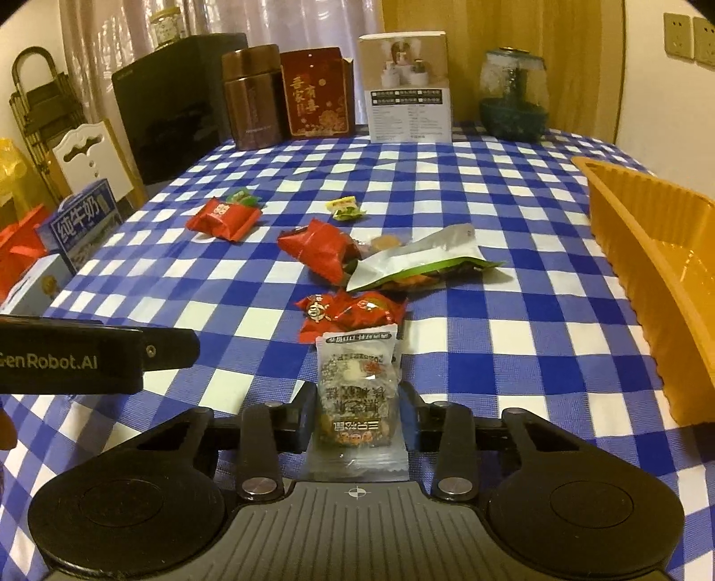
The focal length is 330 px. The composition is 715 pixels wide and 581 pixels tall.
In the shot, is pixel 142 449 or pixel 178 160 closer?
pixel 142 449

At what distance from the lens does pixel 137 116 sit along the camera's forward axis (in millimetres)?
656

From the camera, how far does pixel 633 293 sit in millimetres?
182

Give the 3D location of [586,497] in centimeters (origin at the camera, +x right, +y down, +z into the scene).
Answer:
(4.5, 3.6, 4.5)

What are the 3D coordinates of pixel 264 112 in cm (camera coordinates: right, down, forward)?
(-16.0, -34.3, 49.7)

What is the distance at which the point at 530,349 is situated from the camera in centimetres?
17.9

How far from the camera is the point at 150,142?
717 millimetres

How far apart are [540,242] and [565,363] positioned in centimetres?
13.3

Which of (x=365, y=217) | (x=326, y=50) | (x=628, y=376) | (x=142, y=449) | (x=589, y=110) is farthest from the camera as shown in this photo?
(x=589, y=110)

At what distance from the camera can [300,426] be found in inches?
3.70

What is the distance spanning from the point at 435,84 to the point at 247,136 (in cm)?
33.2

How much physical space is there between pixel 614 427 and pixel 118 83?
1.127m

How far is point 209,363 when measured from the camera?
0.642 ft

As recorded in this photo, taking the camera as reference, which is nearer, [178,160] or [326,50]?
[326,50]

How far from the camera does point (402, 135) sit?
0.480 meters

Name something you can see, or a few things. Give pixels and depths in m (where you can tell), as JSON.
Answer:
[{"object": "white chair", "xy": [87, 154], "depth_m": 0.909}, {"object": "silver-green bag", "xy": [416, 264], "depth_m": 0.217}, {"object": "clear snack packet", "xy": [358, 380]}, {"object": "orange tray", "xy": [648, 233]}]

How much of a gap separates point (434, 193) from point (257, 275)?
0.207 m

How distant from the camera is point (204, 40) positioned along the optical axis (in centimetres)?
54.3
